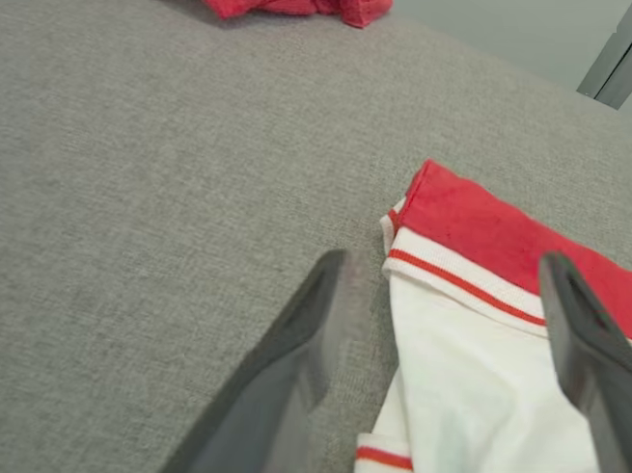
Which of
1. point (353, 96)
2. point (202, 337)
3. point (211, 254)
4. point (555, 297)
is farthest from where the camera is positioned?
point (353, 96)

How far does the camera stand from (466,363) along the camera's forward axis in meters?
0.16

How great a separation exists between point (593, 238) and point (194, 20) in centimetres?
25.8

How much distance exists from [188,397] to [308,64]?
201 millimetres

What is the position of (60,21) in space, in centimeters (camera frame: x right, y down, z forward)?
(-12.8, -11.0, 27.3)

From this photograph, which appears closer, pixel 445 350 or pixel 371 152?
pixel 445 350

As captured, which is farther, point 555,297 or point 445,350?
point 445,350

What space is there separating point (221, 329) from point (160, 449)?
4.0cm

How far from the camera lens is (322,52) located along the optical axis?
11.64 inches

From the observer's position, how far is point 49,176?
0.20 meters

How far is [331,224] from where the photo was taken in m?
0.20

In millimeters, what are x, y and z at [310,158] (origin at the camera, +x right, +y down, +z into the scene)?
(-2, -37, 229)

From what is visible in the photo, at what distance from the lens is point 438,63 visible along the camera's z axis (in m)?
0.33

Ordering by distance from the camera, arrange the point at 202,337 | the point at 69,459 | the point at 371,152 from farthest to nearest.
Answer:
the point at 371,152
the point at 202,337
the point at 69,459

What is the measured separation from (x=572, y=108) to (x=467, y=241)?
228mm

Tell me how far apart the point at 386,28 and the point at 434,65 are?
54mm

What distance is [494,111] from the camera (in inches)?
11.60

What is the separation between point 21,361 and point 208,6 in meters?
0.21

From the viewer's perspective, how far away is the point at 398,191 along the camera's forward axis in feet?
0.74

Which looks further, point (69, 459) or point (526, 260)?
point (526, 260)

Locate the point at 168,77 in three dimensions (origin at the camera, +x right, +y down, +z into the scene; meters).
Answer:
(-0.070, -0.078, 0.252)

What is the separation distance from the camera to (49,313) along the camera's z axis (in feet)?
0.55

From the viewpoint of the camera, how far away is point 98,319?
16.9 centimetres
